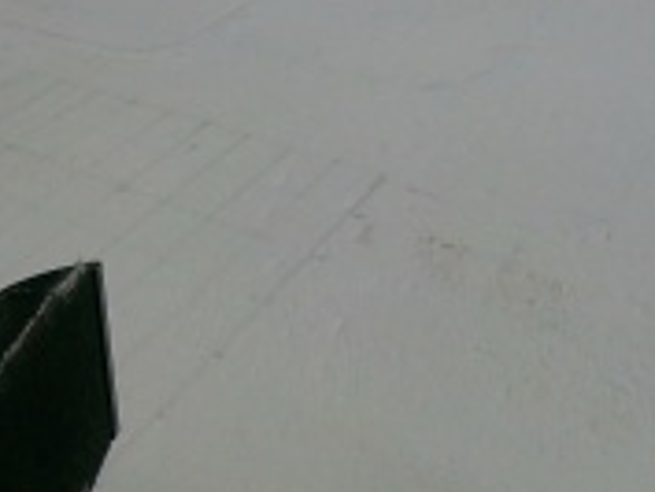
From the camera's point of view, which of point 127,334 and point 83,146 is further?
point 83,146

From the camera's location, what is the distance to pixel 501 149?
28.7 centimetres

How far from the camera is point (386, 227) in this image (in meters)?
0.256

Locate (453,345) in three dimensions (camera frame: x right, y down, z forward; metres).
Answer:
(0.034, 0.027, 0.215)

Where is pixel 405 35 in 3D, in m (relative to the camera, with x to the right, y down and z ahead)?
(0.035, -0.094, 0.364)

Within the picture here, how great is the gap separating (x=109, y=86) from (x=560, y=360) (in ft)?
0.733

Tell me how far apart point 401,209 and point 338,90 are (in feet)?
0.274

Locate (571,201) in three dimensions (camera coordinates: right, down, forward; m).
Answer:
(0.079, -0.014, 0.262)

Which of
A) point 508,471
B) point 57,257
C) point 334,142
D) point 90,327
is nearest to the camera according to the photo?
point 90,327

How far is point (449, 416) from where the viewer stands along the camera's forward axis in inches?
7.74

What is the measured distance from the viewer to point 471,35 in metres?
0.361

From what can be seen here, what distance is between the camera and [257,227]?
260 mm

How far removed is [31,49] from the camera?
1.223ft

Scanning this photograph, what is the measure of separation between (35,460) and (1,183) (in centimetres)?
23.2

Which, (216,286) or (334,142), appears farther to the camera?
(334,142)

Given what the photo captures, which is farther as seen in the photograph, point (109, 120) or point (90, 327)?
point (109, 120)

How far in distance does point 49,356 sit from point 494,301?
164mm

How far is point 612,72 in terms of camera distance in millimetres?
328

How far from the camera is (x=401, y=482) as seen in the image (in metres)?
0.182

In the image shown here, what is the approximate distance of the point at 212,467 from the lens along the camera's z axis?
7.40 inches

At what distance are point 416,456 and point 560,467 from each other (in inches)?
1.30

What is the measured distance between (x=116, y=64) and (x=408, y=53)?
12.8 centimetres

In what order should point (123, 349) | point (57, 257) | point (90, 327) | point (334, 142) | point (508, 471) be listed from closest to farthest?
point (90, 327) → point (508, 471) → point (123, 349) → point (57, 257) → point (334, 142)
